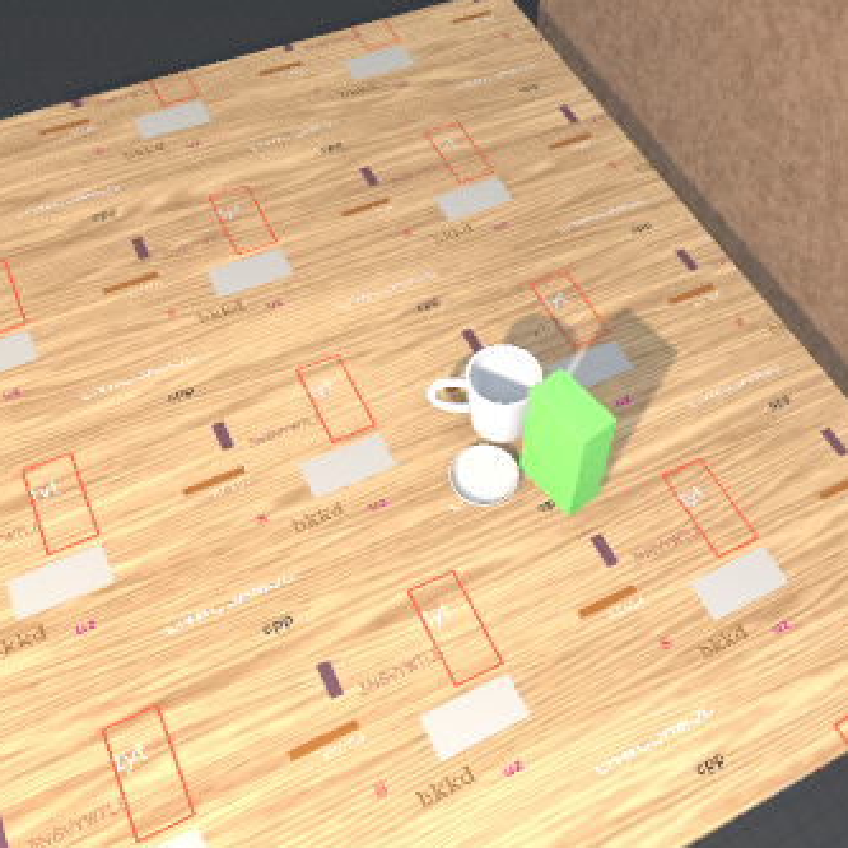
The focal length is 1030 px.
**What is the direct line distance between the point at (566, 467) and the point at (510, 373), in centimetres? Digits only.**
16.0

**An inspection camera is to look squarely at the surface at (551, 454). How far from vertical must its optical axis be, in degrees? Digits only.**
90

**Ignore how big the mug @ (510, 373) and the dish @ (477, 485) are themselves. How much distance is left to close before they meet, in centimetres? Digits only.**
1.2

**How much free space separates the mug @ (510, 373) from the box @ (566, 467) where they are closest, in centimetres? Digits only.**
2.2

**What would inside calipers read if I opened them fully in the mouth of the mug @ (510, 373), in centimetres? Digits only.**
7.4

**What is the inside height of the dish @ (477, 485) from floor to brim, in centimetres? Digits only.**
1.0

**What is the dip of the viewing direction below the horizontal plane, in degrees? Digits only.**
57

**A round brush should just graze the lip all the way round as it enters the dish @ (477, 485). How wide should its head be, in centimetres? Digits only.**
7.2

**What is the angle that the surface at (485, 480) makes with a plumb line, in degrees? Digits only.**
90

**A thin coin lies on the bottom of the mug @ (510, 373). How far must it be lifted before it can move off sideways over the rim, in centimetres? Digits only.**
7.8

